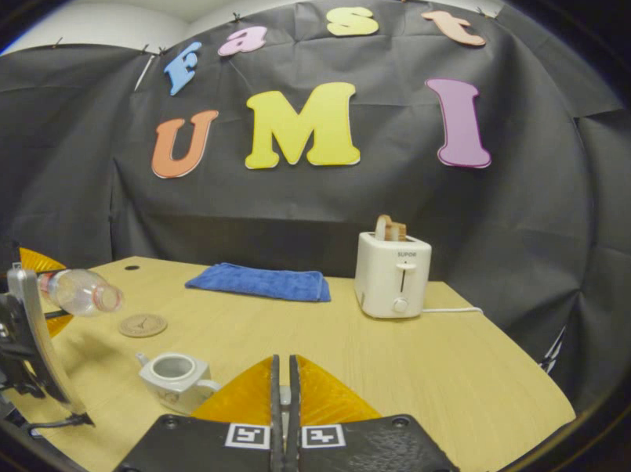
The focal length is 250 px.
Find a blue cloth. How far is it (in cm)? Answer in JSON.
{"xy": [294, 286], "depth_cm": 60.5}
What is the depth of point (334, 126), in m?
0.626
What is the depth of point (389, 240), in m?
0.503
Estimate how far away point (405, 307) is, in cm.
41.8
